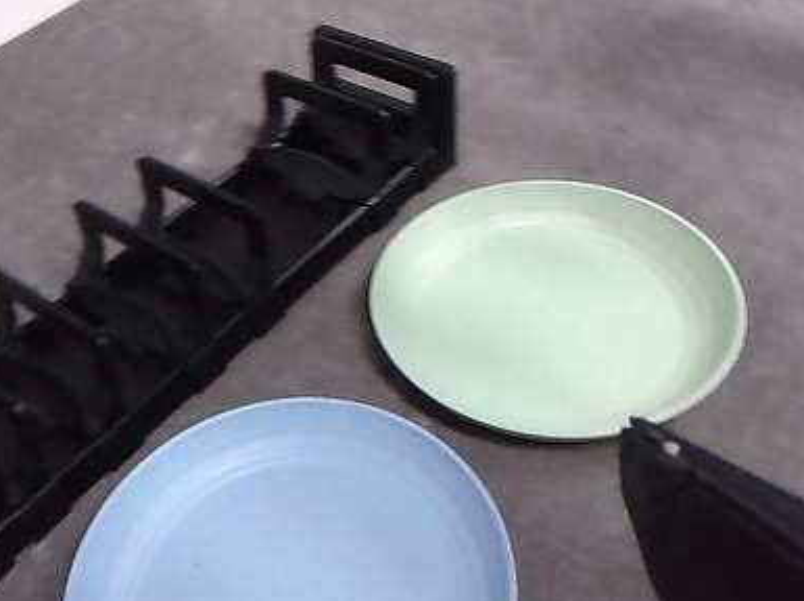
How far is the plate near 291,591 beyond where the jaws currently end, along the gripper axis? 240 mm
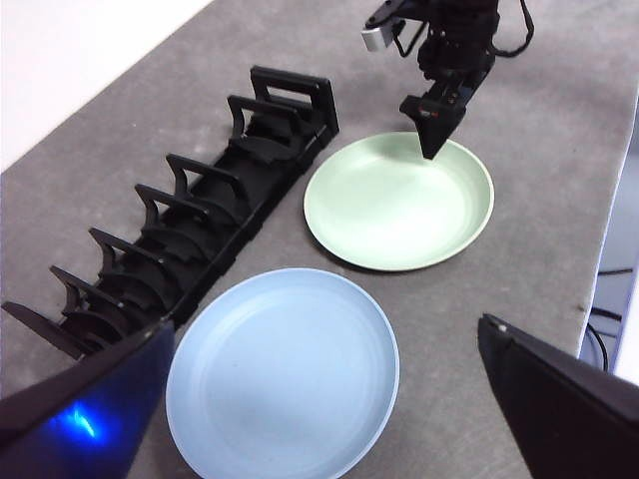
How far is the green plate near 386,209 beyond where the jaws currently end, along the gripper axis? 367 mm
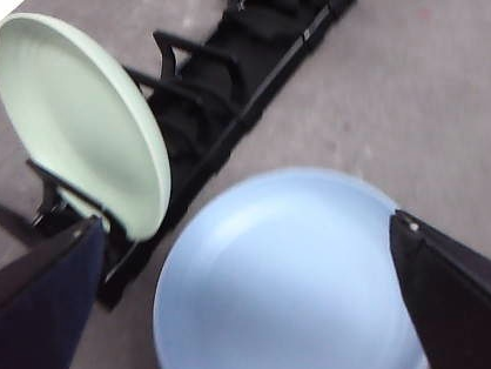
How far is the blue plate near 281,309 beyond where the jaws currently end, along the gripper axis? 197 mm
